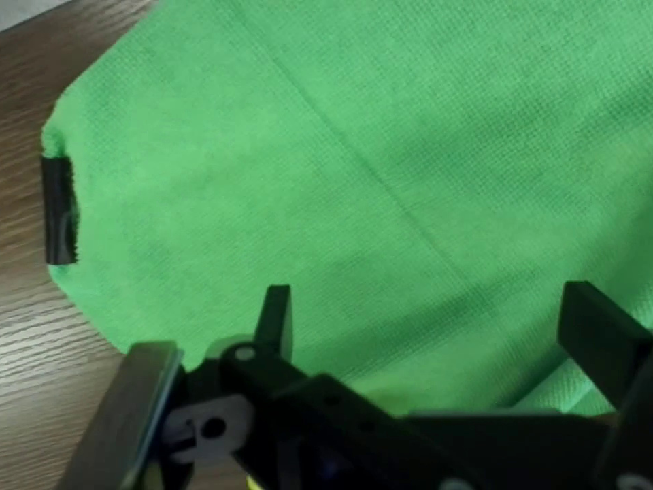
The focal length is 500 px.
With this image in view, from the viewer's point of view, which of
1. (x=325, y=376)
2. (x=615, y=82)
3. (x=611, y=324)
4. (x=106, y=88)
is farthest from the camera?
(x=106, y=88)

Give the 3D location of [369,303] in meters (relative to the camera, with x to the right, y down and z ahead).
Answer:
(0.019, 0.026, 0.223)

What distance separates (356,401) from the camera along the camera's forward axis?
0.295ft

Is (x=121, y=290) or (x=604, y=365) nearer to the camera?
(x=604, y=365)

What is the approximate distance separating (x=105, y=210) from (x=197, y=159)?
50mm

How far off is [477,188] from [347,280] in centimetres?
6.8

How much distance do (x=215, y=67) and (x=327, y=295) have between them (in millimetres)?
105

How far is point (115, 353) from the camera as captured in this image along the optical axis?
247mm

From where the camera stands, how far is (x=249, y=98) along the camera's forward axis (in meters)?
0.197

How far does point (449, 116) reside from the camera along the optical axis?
19.1 cm

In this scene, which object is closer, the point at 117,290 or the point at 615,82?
the point at 615,82

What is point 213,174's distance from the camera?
210 mm

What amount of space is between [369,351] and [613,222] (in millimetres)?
117

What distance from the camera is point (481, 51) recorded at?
18.2 cm

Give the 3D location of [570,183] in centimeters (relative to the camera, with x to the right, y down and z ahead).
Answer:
(9.7, -2.4, 19.4)

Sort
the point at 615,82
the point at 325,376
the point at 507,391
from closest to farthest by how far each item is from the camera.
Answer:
the point at 325,376, the point at 615,82, the point at 507,391

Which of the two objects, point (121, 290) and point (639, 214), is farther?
point (121, 290)

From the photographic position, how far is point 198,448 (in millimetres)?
113

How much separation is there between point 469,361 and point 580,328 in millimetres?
84

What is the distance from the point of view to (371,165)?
203 mm

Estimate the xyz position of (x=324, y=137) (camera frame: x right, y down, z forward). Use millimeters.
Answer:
(-1, -43, 201)

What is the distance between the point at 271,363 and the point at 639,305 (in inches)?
6.58

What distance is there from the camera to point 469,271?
21.1 cm
